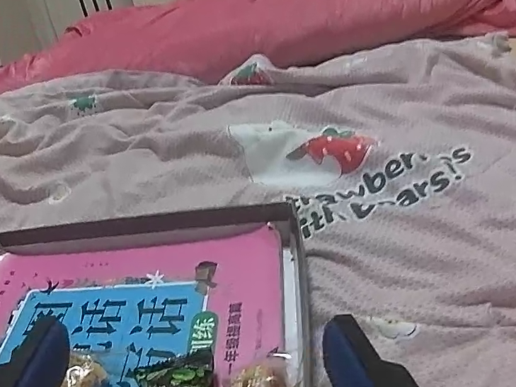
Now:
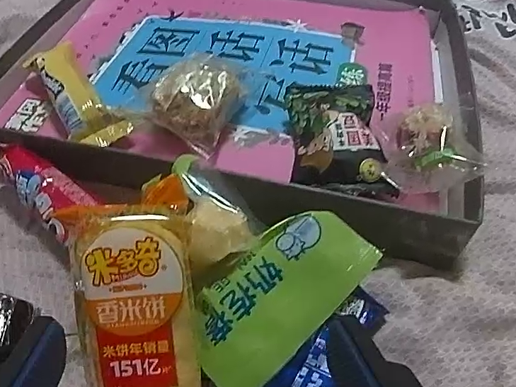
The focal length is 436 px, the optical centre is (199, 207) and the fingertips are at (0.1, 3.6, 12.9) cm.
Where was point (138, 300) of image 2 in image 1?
out of view
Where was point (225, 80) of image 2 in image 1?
[82, 373]
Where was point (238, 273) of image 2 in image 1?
out of view
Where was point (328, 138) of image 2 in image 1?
out of view
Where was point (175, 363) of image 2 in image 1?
out of view
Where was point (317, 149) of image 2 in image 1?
out of view
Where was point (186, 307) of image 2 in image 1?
out of view
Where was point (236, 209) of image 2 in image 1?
out of view
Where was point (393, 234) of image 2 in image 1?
out of view
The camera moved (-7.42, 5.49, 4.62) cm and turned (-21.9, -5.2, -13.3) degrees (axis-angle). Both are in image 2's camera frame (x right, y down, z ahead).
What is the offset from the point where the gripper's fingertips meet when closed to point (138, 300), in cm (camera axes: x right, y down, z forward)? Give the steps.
Match in image 1: out of view, so can't triangulate
Estimated depth ≈ 14.2 cm
Right of the camera = (x - centre x) * depth / focal length = (138 - 199) * 14.2 / 436 = -2.0 cm
Down from the camera = (y - centre y) * depth / focal length = (300 - 207) * 14.2 / 436 = 3.0 cm
From the fingertips = (right, down, depth) - fingertips = (-2.0, 3.0, 14.2) - (0.1, 3.6, 12.9) = (-2.1, -0.6, 1.3) cm
Between the fingers? maybe
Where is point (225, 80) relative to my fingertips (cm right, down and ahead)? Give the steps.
Match in image 1: (82, 373)
Lens distortion: too large to triangulate
Estimated depth ≈ 22.4 cm
Right of the camera ≈ 1.4 cm
Down from the camera ≈ -6.7 cm
From the fingertips = (right, down, depth) - fingertips = (1.4, -6.7, 22.4) - (0.1, 3.6, 12.9) = (1.3, -10.3, 9.5) cm
Between the fingers? no
